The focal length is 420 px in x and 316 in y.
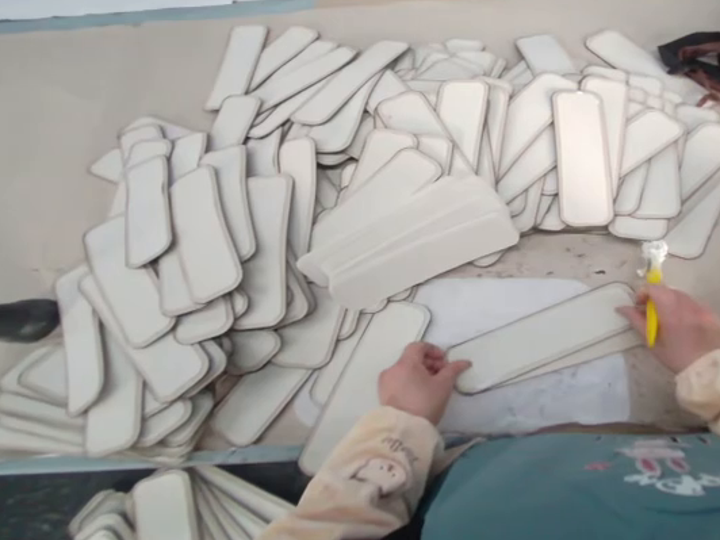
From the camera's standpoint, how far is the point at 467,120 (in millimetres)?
492

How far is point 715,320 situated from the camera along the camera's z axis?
0.364 m

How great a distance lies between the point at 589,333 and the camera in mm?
471

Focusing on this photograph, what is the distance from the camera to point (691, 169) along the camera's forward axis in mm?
427

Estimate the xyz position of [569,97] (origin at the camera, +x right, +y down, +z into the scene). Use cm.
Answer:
(26.7, -29.8, 46.2)

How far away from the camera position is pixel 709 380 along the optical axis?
1.068 feet

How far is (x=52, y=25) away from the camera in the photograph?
94.6 cm

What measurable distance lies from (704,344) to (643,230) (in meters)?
0.177

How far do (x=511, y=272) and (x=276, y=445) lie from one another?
0.367 metres

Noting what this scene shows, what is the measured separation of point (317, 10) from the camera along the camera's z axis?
28.70 inches

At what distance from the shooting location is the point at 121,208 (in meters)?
0.724

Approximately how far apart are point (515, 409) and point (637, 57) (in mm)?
682

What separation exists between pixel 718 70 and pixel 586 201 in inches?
14.27

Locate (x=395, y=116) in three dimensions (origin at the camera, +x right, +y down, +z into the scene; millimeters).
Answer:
(42, -268, 539)

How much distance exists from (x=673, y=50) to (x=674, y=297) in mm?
507

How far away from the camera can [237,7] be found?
2.629ft

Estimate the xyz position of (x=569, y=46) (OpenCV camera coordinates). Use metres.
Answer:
(0.317, -0.470, 0.534)
